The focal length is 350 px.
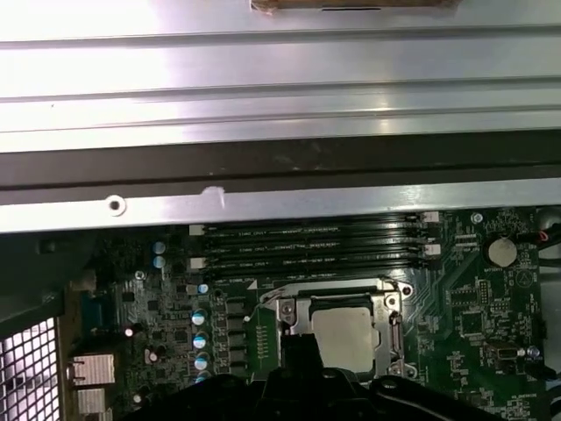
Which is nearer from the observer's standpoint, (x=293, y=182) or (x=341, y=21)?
(x=293, y=182)

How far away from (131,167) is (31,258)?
9.0 centimetres

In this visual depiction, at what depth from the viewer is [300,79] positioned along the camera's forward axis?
0.26 metres

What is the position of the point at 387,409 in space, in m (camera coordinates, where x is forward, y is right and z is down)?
(0.102, 0.032, 0.058)

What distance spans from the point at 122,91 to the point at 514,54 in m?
0.30

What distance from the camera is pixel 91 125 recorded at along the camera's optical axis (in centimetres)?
24.8

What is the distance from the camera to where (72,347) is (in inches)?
7.86

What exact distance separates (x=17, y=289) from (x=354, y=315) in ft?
0.59

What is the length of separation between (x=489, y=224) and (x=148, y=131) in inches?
9.80

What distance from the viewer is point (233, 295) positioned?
229 mm

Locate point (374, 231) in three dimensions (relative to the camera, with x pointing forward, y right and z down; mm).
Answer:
(231, 64, 12)

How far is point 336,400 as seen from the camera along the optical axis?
9.8 cm

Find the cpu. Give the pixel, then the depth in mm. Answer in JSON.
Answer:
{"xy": [344, 333], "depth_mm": 224}

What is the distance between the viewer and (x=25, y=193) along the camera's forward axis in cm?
7.9

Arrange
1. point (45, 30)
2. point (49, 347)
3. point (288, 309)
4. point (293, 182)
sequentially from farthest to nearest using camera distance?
point (45, 30) → point (288, 309) → point (49, 347) → point (293, 182)

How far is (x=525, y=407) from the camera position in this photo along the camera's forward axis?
0.781 ft

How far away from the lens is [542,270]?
25.5cm

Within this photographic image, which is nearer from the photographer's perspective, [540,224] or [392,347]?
[392,347]
